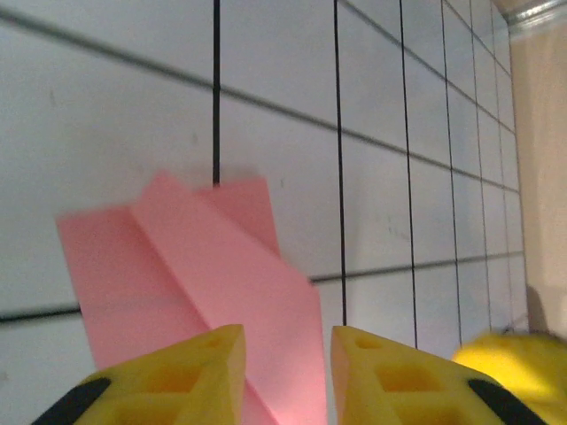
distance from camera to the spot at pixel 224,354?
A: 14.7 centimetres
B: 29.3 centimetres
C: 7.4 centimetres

C

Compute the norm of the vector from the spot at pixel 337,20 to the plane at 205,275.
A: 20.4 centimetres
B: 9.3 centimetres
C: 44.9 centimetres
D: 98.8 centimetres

A

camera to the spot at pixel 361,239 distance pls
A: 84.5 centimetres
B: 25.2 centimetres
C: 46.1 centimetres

B

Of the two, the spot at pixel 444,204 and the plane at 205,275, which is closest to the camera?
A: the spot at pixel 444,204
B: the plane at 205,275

B

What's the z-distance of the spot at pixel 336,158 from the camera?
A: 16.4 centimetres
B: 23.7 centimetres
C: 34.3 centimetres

B

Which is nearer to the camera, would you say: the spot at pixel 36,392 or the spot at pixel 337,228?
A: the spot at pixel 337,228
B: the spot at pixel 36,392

B

